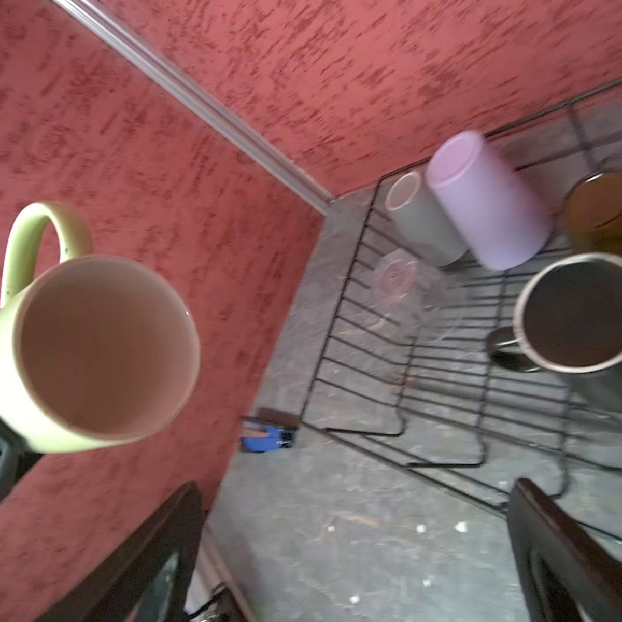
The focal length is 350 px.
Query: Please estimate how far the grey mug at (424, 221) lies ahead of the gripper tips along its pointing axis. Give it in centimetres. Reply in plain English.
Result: Counting only the direction the gripper points, the grey mug at (424, 221) is ahead of the jaw tips by 35.2 centimetres.
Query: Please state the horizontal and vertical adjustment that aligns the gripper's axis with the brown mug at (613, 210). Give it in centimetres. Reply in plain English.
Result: To line the gripper up with the brown mug at (613, 210) in its own frame, it should move 19.6 centimetres right and 2.9 centimetres up.
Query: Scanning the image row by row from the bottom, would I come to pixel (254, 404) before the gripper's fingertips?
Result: No.
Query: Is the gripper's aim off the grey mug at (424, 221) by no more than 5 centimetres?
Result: No.
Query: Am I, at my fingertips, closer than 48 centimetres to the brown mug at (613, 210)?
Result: Yes.
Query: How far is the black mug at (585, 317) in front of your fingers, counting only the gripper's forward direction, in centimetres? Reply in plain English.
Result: The forward distance from the fingertips along the gripper's axis to the black mug at (585, 317) is 13.3 centimetres.
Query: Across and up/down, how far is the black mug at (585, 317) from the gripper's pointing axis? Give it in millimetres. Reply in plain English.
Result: In the gripper's own frame, pointing the fingers straight at the black mug at (585, 317) calls for a shift of 154 millimetres right and 22 millimetres down.
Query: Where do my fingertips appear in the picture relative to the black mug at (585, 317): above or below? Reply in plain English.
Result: The fingertips appear below the black mug at (585, 317) in the picture.
